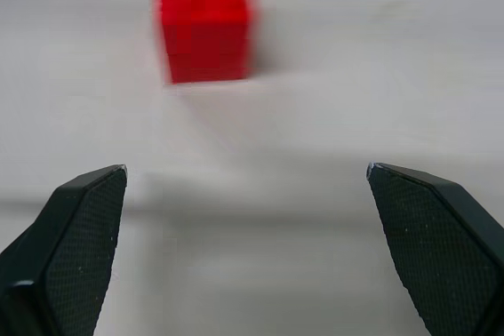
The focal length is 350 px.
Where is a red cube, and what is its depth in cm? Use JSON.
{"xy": [204, 10], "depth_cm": 10.3}
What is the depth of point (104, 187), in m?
0.08
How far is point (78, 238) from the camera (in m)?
0.07
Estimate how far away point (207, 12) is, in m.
0.10
